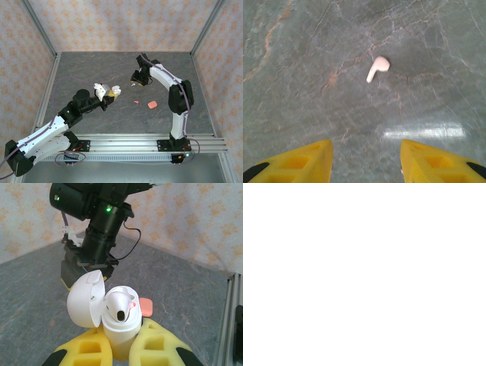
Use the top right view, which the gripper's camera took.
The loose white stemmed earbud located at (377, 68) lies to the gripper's right.
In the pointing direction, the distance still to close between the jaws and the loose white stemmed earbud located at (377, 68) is 8.1 centimeters.
